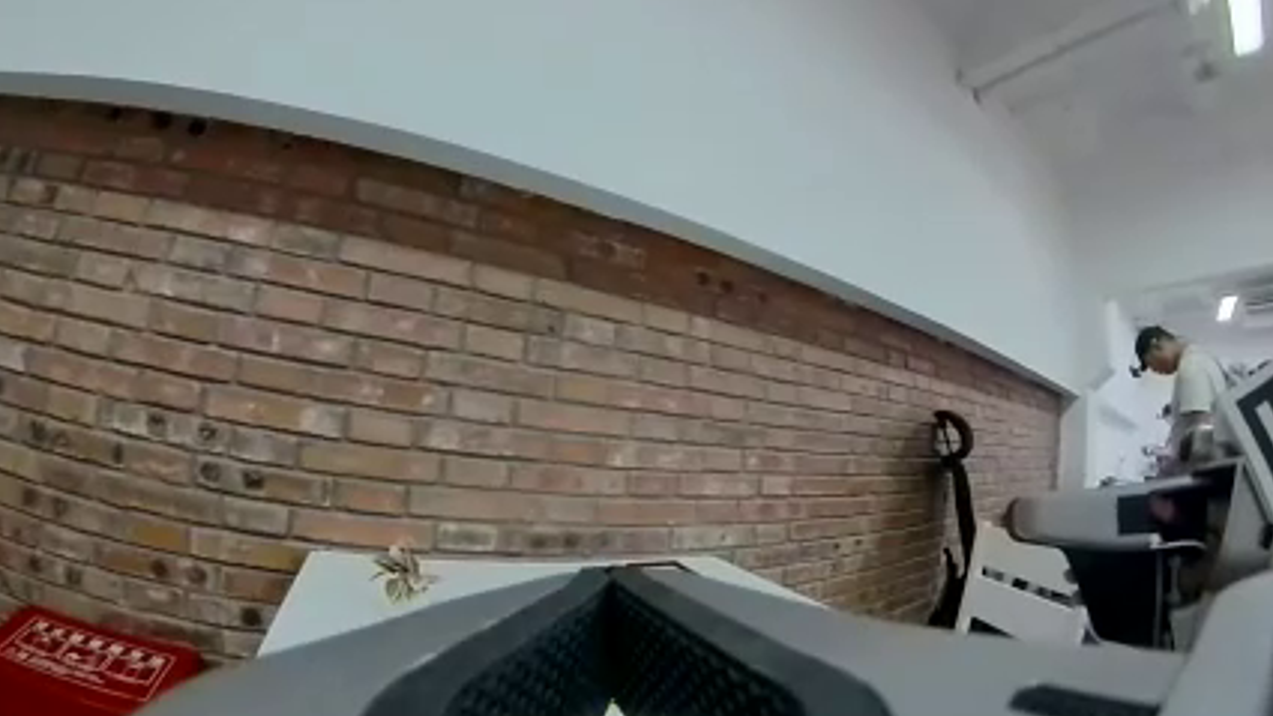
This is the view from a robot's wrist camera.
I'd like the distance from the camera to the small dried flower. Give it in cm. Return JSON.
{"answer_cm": 47.9}
